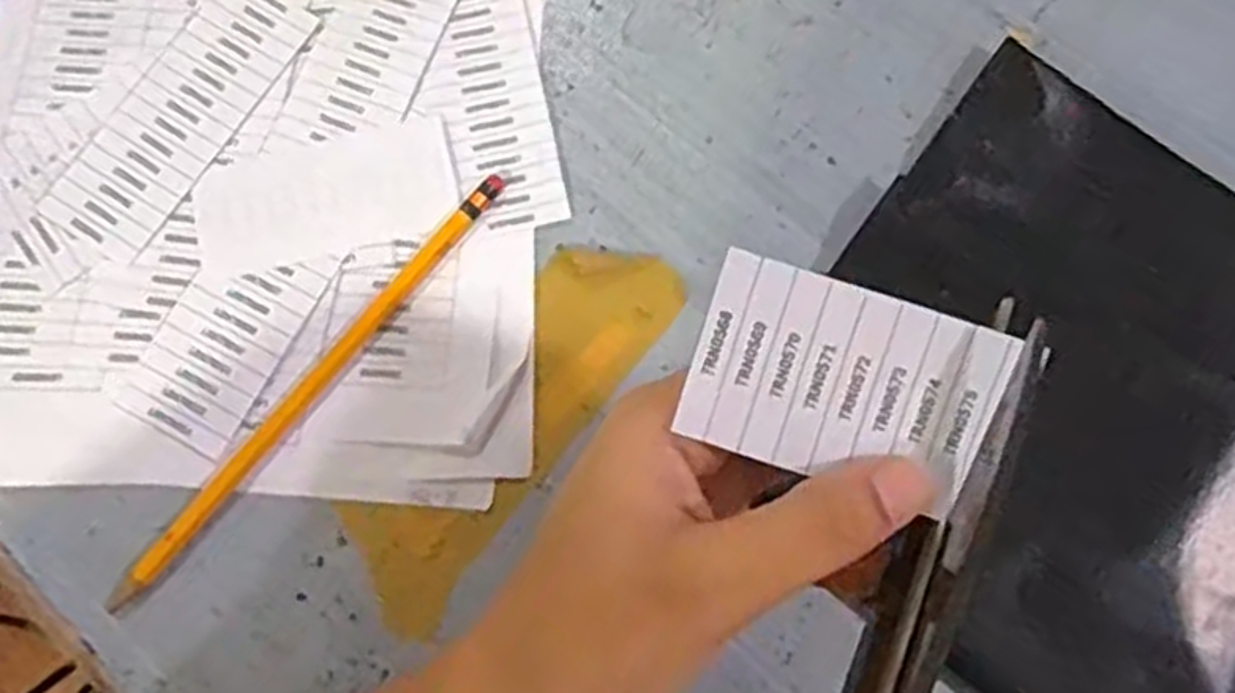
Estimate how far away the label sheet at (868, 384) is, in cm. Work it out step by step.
Edges: (697, 339), (987, 431)
Real size across the view ≈ 6.7 cm
Size in pixels = √((987 − 697)² + (431 − 339)²) = 304 px
Focal length ≈ 1020 px
Depth = focal length × real size ÷ size in pixels = 1020 × 6.7 ÷ 304 = 22.5 cm
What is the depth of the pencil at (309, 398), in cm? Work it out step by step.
Edges: (501, 178), (110, 609)
Real size across the view ≈ 19.9 cm
Size in pixels = √((501 − 110)² + (609 − 178)²) = 582 px
Depth = focal length × real size ÷ size in pixels = 1020 × 19.9 ÷ 582 = 34.9 cm
